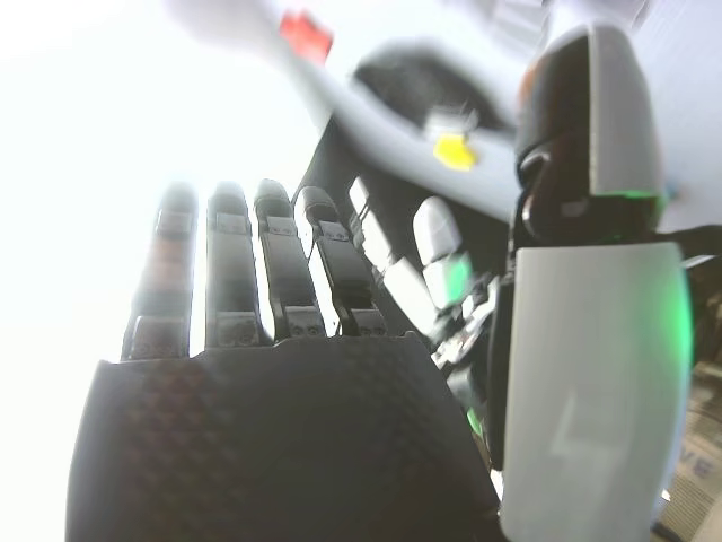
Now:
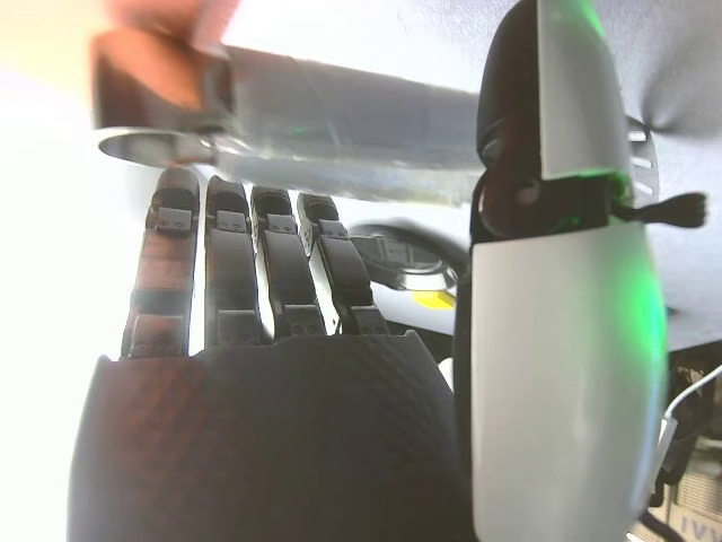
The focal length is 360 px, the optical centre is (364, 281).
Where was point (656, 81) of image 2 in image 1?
out of view
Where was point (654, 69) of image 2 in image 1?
out of view
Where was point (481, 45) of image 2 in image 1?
out of view
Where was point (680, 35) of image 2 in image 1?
out of view
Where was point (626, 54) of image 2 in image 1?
out of view
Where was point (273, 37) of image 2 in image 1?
out of view
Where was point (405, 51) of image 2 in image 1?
out of view
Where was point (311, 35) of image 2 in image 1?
out of view
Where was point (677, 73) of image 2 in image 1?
out of view
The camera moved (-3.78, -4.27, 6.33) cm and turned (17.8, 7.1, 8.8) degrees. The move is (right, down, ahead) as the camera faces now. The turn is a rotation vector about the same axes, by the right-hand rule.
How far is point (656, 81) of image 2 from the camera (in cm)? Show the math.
Same point in image 1: out of view, so can't triangulate
Depth by eye ≈ 15.2 cm
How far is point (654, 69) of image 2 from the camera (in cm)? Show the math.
Same point in image 1: out of view, so can't triangulate
Depth by eye ≈ 14.7 cm
